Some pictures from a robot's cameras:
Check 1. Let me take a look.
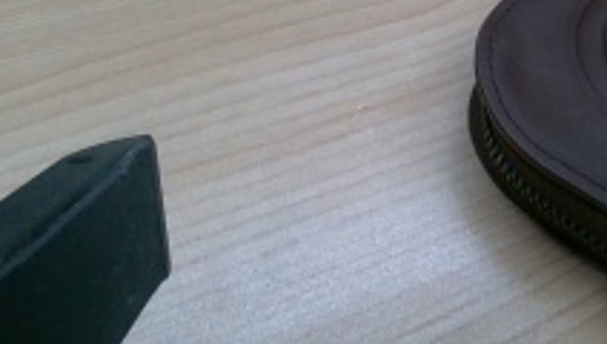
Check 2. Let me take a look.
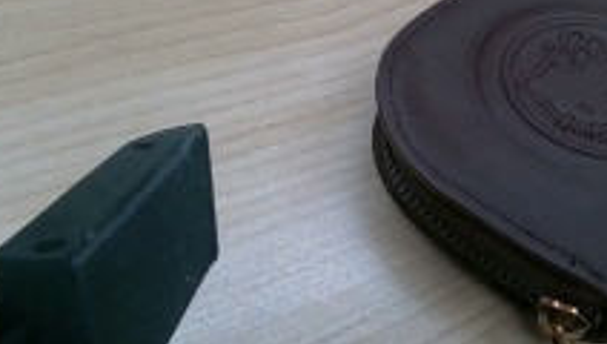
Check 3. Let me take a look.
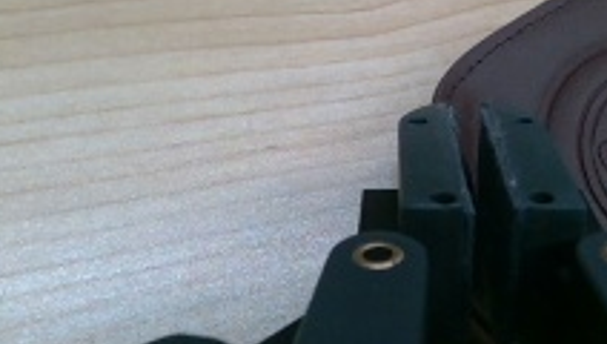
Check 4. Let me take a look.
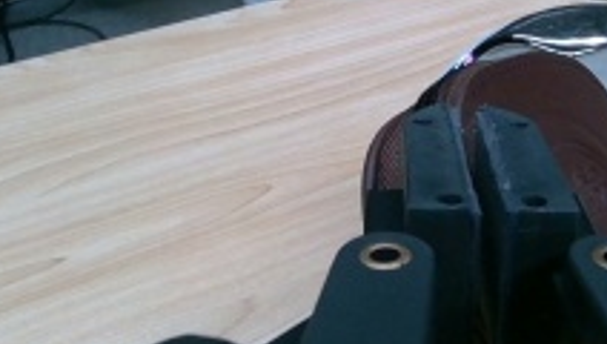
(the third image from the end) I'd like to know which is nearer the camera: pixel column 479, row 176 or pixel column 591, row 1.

pixel column 479, row 176

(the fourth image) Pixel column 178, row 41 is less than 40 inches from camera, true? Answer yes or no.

yes

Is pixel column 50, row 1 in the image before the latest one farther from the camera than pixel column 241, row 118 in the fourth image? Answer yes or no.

no

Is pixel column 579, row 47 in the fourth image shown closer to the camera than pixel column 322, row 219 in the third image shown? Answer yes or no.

no

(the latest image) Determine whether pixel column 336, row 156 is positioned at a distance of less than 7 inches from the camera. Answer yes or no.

no

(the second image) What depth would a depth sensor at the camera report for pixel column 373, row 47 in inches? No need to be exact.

8 inches

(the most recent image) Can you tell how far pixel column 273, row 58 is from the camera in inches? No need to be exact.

16 inches

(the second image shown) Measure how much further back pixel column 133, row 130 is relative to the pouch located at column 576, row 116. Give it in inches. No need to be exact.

1 inch

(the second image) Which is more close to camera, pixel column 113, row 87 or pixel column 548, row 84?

pixel column 548, row 84

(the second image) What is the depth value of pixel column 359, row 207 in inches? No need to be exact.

6 inches

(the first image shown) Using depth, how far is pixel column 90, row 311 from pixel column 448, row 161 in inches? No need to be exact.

4 inches

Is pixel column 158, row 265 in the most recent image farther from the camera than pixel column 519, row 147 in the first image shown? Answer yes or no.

yes

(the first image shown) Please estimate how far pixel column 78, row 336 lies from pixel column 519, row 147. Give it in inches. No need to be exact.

4 inches

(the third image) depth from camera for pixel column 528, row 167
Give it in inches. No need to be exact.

3 inches

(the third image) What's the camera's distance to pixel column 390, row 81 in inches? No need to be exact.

6 inches

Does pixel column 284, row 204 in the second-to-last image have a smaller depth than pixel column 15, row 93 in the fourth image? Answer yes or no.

yes

